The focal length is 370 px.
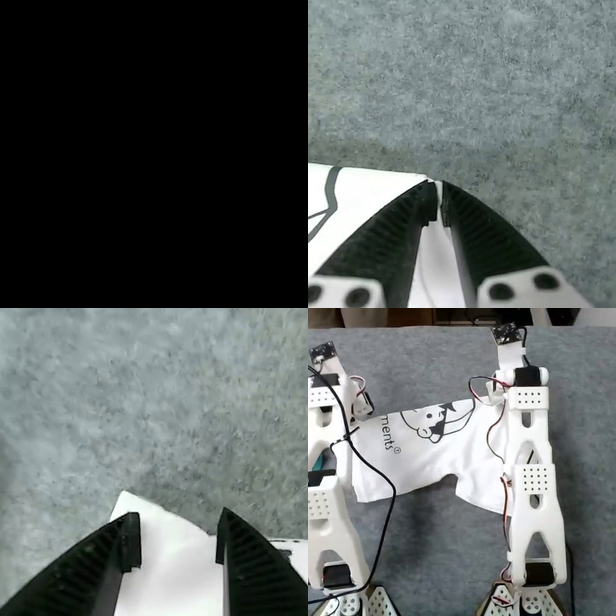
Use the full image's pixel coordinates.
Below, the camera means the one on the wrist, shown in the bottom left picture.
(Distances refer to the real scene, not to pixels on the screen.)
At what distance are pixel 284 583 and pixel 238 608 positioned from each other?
0.053ft

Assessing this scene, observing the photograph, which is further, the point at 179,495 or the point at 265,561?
the point at 179,495

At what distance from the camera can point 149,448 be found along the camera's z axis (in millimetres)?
147

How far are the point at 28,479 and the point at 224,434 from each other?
0.261ft

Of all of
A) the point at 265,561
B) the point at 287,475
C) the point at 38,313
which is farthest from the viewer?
the point at 287,475

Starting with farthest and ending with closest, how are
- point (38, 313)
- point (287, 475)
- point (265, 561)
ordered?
point (287, 475)
point (38, 313)
point (265, 561)

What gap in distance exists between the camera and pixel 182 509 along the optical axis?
6.02 inches

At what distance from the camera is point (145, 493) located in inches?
5.91

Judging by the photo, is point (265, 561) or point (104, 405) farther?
point (104, 405)

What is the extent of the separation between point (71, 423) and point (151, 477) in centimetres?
3.8

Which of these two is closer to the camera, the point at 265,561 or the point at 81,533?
the point at 265,561

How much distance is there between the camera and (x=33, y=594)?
9.1 cm

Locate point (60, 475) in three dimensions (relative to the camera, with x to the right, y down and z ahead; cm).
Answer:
(-3.7, 0.5, 14.6)

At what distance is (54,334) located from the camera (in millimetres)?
136

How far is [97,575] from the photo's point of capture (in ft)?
0.324

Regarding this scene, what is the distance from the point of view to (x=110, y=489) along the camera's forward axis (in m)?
0.148

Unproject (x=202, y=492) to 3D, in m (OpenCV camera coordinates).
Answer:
(0.020, 0.012, 0.152)

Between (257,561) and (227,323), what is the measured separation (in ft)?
0.292

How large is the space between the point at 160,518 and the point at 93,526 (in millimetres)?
28

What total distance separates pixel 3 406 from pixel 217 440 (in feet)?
0.273

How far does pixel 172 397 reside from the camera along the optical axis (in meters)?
0.144

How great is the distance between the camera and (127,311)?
0.137m

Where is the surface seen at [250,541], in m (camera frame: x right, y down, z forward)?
(0.030, 0.025, 0.114)
